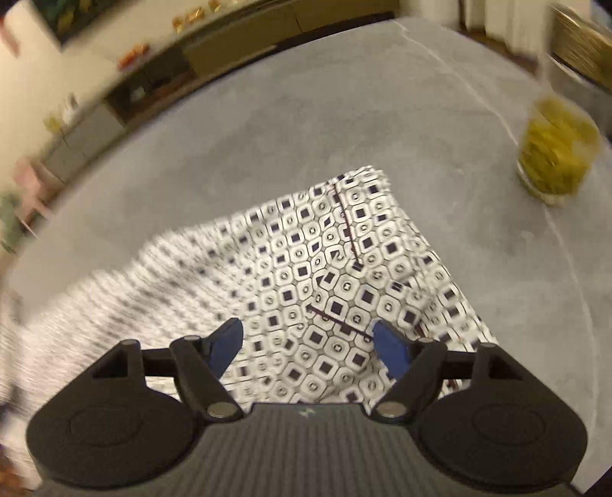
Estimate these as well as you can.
Quick one: depth of the surface at (x=222, y=73) in meters?
1.247m
Can you tell how far the surface at (x=487, y=189) is from the camera in meters?
0.199m
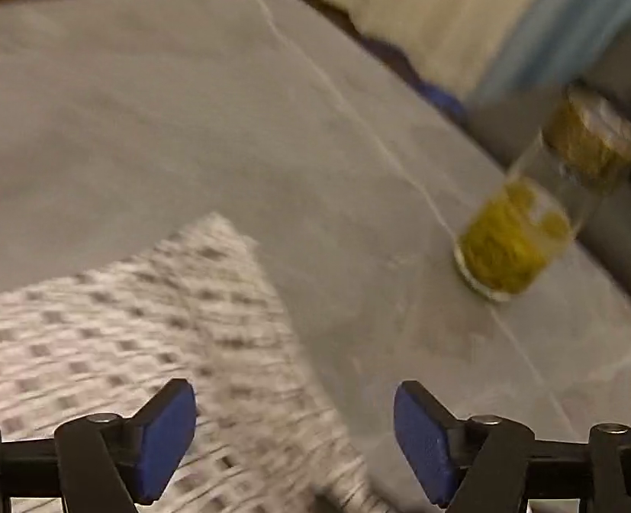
Quick one: depth of the surface at (x=3, y=46) in meters?
0.456m
Can you tell how far the surface at (x=606, y=485) is from the camera in meters?
0.074m
